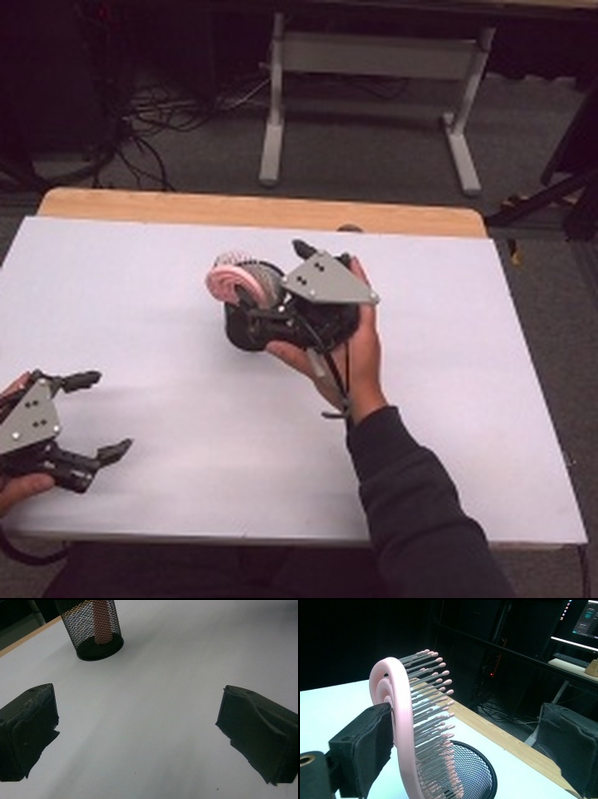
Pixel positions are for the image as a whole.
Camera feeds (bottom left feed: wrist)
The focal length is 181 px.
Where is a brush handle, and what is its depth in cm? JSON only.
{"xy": [102, 621], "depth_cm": 26.7}
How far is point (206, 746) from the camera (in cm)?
14.9
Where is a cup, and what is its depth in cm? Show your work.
Pixel: (93, 628)
Edges: (67, 632), (117, 620)
Apparent span = sqrt((117 - 67)**2 + (632 - 620)**2) = 51 px
Actual span ~ 7.8 cm
Depth = focal length * actual span / apparent span = 181 * 7.8 / 51 = 27.7 cm
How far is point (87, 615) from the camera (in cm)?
25.4
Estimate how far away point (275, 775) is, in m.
0.06
